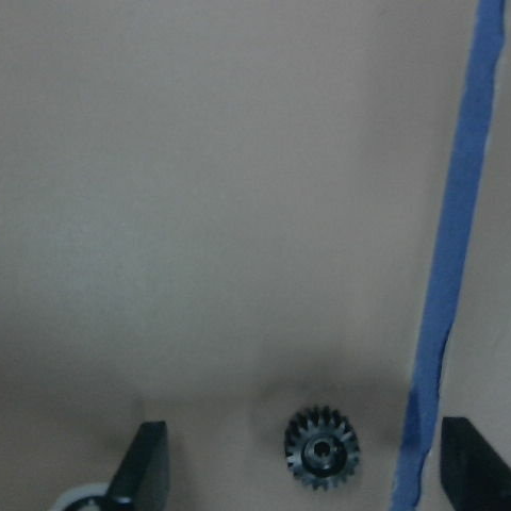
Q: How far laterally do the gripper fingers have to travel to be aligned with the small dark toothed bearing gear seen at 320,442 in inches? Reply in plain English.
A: From here, 0.2 inches right.
